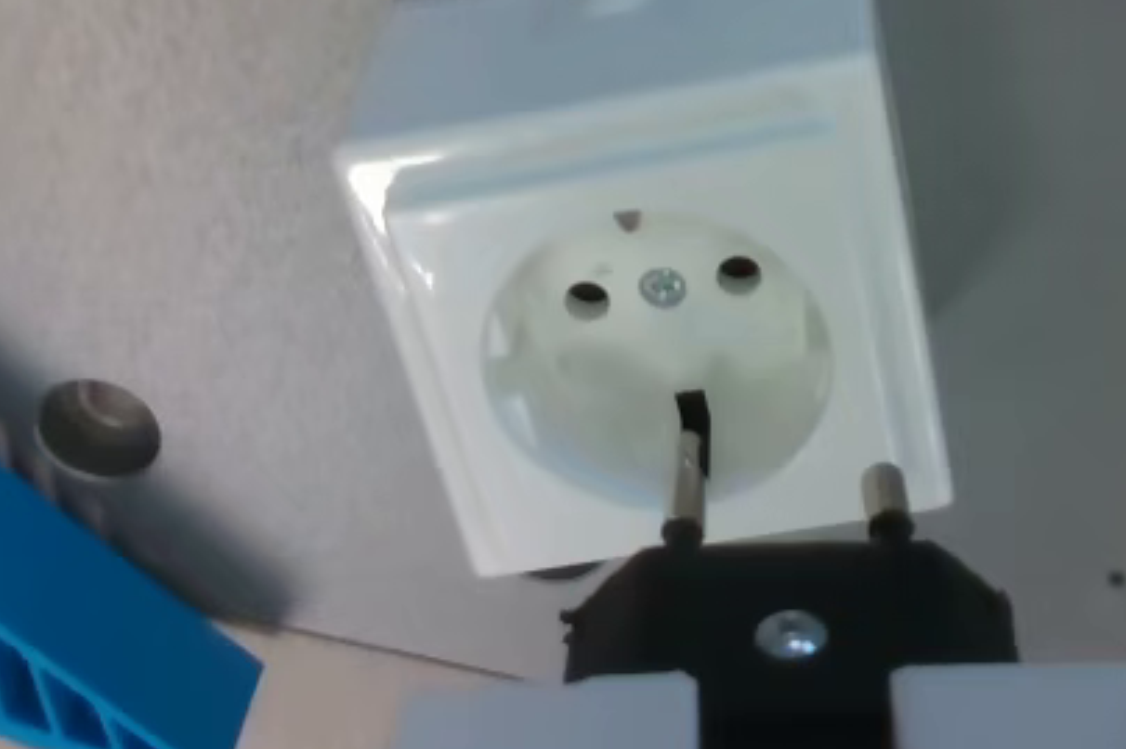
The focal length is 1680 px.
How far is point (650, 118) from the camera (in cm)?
18.1
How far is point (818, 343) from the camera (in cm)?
19.5
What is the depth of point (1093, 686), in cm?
10.5
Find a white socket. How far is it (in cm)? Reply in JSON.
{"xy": [620, 174], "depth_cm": 18.1}
